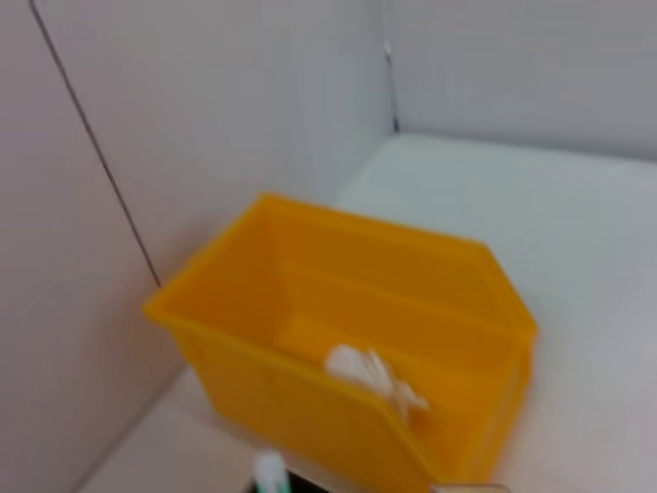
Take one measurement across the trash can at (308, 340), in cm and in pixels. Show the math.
Real size ≈ 25.3 cm
Edge pixels: (147, 303), (526, 391)
Size in the image = √((526 - 147)² + (391 - 303)²) = 389 px
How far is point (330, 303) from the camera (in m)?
0.50
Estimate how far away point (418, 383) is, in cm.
46.6
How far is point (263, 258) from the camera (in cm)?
48.7
